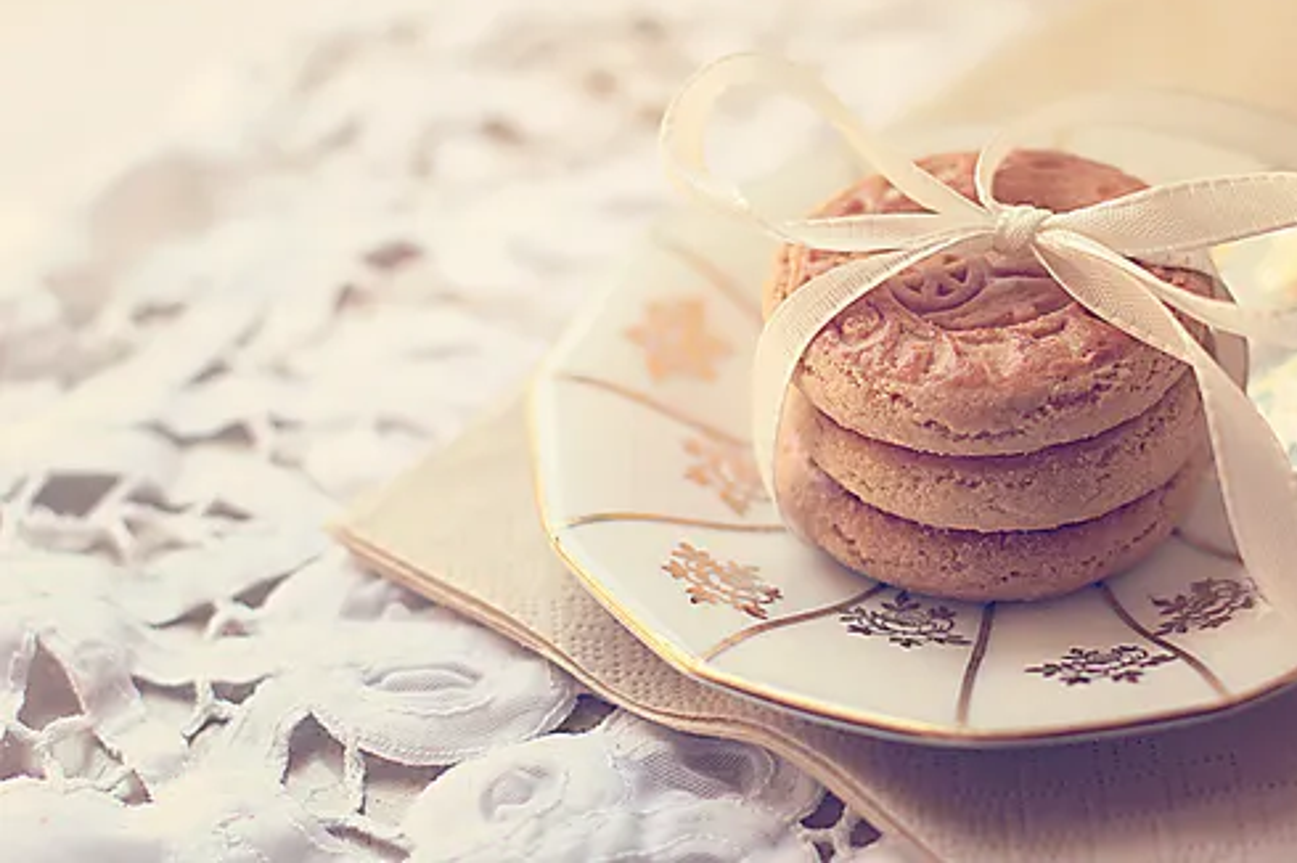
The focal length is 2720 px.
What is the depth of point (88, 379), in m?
0.479
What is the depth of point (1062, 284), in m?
0.400
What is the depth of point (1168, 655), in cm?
38.6
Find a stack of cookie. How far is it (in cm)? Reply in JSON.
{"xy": [983, 411], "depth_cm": 38.9}
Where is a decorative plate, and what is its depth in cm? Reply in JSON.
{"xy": [1044, 657], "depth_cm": 39.2}
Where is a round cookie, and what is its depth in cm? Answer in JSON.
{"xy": [978, 332], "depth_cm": 40.0}
